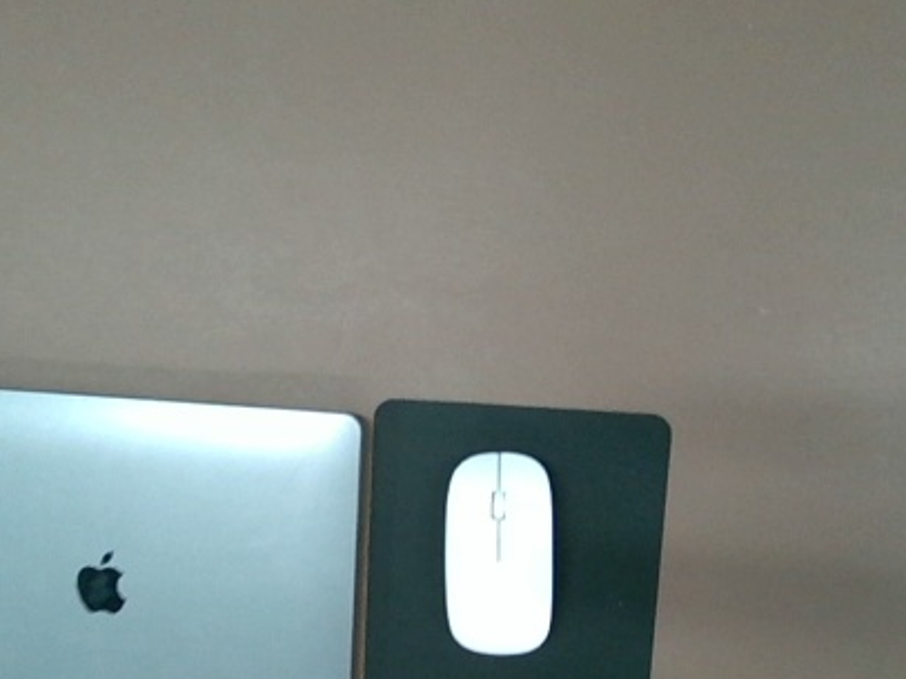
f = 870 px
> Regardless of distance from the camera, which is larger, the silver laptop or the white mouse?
silver laptop
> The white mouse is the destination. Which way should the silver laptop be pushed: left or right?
right
